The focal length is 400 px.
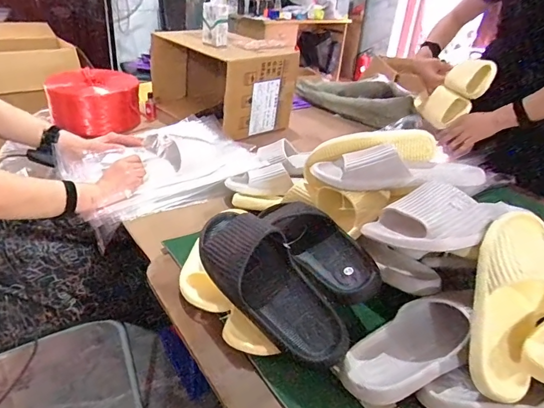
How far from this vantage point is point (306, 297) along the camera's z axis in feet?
1.77

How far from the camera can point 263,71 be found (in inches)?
43.69

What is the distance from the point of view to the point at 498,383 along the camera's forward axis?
48.2 centimetres

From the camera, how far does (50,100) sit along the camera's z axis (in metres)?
1.08

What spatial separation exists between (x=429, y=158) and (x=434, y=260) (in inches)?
8.43

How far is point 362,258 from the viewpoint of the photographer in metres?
0.59

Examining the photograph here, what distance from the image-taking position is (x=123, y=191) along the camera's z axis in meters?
0.81

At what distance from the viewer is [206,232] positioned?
0.60 m

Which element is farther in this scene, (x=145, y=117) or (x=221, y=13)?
(x=145, y=117)

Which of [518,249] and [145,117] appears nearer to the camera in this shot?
[518,249]

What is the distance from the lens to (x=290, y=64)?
3.946 feet

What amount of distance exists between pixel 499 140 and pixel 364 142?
0.55 m

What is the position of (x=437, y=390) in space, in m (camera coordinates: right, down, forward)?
(0.203, 0.230, 0.508)

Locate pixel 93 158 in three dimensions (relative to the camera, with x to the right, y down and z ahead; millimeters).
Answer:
(-410, -104, 901)

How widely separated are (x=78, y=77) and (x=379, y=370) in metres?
1.09

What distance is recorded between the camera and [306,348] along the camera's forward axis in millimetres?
504

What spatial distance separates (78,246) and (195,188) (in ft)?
0.94

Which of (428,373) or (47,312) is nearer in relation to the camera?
(428,373)

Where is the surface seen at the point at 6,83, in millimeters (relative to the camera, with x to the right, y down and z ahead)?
(-1575, -714, 2304)

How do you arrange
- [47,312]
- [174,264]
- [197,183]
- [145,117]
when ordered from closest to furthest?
[174,264], [47,312], [197,183], [145,117]

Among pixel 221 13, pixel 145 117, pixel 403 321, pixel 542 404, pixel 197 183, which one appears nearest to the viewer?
pixel 542 404

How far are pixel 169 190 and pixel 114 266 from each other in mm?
207

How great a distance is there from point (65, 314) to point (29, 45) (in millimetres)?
2121
